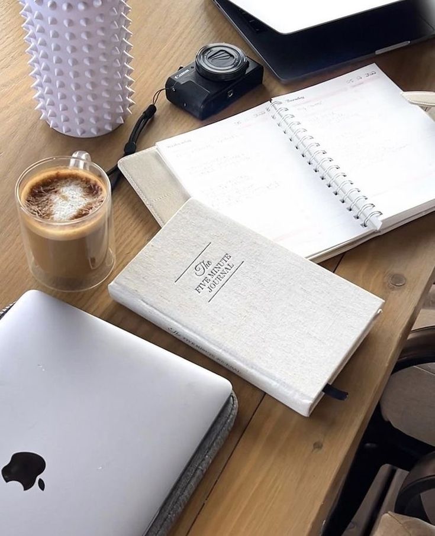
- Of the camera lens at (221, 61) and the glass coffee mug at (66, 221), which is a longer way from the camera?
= camera lens
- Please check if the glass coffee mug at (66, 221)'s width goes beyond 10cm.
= no
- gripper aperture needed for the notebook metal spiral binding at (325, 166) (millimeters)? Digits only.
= 21
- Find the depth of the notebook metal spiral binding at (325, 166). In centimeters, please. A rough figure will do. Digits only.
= 97
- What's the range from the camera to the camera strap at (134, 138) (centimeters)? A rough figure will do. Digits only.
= 100
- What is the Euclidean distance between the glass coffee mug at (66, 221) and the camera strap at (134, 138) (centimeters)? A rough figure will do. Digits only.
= 19
